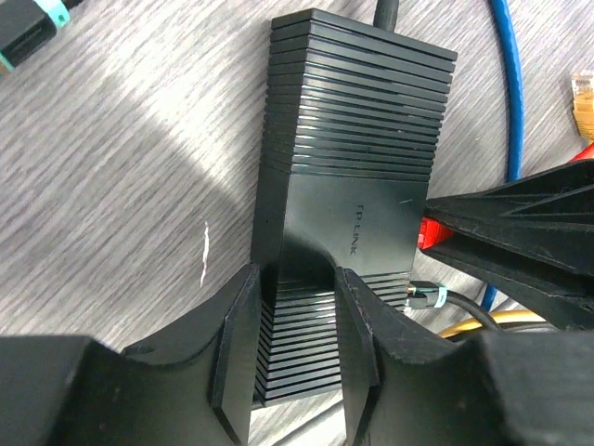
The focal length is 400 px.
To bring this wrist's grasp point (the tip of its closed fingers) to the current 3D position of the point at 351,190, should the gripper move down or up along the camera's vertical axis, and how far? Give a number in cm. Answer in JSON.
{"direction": "up", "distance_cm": 3.0}

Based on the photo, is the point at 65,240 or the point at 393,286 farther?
the point at 393,286

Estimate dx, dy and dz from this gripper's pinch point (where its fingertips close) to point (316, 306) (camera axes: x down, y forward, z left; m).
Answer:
(0.013, 0.003, -0.008)

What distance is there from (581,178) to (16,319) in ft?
0.749

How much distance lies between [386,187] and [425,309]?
9.7cm

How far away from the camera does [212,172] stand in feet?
0.480

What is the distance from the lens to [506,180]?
0.724 ft

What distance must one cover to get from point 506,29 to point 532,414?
0.202 metres

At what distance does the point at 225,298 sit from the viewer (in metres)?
0.107

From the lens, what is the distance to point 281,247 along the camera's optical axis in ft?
0.452

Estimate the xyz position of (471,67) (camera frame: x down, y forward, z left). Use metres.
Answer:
(-0.074, 0.187, -0.083)

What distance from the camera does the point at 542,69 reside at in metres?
0.209

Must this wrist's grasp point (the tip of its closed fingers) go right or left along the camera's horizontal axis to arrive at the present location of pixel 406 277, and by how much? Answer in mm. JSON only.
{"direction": "right", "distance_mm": 47}

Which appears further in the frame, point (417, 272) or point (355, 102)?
point (417, 272)

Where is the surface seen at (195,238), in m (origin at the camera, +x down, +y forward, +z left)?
(0.006, 0.151, 0.038)

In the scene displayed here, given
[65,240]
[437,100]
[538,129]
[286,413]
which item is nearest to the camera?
[65,240]

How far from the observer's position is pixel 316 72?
12.6cm

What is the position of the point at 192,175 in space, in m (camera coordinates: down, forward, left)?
(-0.017, 0.144, 0.037)

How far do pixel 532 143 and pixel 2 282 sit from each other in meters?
0.253

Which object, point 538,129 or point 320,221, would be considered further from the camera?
point 538,129

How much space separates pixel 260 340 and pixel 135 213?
6.4 cm

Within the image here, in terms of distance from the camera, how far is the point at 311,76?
126 millimetres

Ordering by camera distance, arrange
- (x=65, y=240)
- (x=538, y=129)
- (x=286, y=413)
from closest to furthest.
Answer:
(x=65, y=240), (x=286, y=413), (x=538, y=129)

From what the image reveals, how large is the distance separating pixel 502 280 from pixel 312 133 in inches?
4.06

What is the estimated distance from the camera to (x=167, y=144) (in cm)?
13.7

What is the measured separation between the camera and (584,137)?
0.790ft

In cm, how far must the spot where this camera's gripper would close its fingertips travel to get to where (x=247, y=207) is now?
3.2
